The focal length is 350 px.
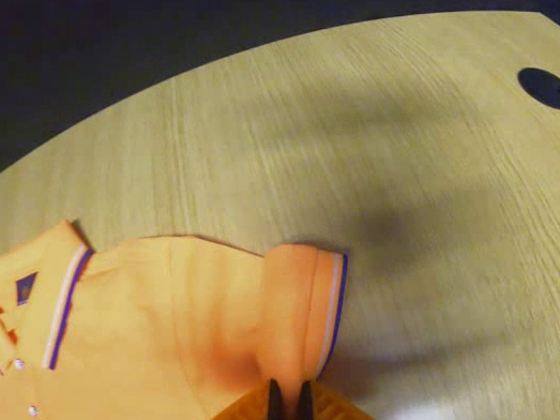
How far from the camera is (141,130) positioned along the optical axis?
0.287 metres

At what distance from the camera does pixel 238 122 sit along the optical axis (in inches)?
10.25

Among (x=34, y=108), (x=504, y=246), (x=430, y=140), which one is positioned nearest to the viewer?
(x=504, y=246)

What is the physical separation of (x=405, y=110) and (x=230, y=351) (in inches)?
8.43

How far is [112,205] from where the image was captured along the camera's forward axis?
0.252m

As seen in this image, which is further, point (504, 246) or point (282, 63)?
point (282, 63)

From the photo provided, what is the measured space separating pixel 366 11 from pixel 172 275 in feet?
1.033

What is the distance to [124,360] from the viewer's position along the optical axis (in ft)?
0.597

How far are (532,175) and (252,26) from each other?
26.4cm

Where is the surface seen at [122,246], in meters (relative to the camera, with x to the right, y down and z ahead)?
(-0.113, 0.028, 0.229)

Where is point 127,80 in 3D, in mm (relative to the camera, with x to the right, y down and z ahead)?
(-146, -146, 293)

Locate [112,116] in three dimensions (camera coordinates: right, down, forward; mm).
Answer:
(-168, -111, 311)

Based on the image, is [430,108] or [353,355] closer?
[353,355]

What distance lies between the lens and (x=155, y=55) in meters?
0.273

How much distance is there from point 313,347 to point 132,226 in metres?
0.164

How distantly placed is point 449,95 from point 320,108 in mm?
100

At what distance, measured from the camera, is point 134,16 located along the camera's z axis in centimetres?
21.8

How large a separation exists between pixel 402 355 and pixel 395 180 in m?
0.116

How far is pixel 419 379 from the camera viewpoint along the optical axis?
0.481 feet

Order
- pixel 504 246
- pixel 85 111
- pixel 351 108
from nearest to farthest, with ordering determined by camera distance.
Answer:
1. pixel 504 246
2. pixel 351 108
3. pixel 85 111

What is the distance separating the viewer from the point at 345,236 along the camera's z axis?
19.6cm

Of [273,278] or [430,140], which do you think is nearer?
[273,278]

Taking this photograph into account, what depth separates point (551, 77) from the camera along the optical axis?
0.214 m
